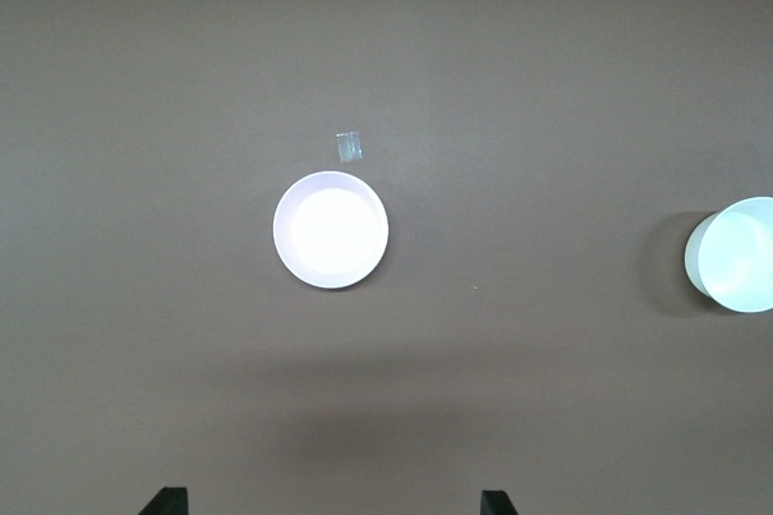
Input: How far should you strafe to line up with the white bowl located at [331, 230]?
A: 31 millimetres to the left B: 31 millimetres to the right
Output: A
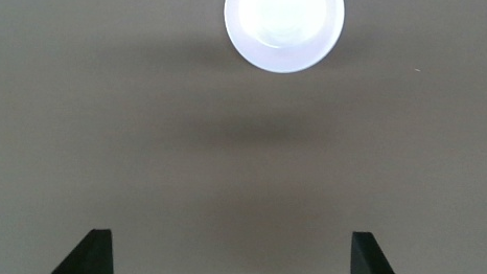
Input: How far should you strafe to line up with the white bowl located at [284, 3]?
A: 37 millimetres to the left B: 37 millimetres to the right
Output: B
